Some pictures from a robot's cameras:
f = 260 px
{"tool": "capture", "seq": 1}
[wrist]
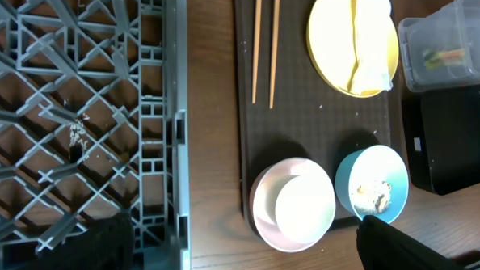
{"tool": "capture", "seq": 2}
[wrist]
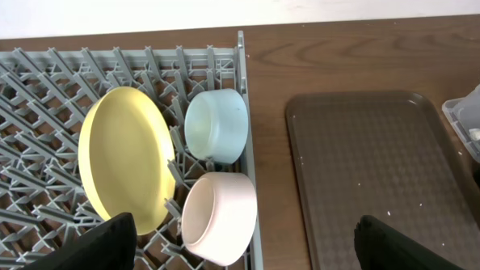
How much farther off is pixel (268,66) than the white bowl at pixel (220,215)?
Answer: 26.5 centimeters
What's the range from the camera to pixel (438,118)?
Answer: 50.5 centimeters
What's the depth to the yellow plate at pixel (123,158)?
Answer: 33.9 centimeters
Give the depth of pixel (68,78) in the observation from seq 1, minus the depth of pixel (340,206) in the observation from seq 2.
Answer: -13.3 centimeters
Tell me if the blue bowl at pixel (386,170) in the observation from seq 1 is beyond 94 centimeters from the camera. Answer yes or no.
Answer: no
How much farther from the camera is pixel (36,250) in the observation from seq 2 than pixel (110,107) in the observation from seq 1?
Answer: 7.7 centimeters
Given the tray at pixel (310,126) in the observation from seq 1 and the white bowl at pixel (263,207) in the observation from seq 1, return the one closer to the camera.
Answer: the white bowl
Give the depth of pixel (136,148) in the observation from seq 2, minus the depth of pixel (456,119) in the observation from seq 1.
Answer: -15.4 centimeters
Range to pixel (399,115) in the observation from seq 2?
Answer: 50.9 centimeters
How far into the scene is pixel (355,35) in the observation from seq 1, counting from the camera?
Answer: 43.2 centimeters
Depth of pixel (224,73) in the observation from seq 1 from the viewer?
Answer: 35.8 centimeters
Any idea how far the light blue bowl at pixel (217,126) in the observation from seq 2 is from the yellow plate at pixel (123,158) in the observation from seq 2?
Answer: 12.6 centimeters
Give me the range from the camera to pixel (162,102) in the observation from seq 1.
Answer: 31.7 centimeters
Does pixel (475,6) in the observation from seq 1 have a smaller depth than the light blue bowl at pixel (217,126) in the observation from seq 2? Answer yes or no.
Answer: no
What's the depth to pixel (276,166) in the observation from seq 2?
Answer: 45.4 centimeters
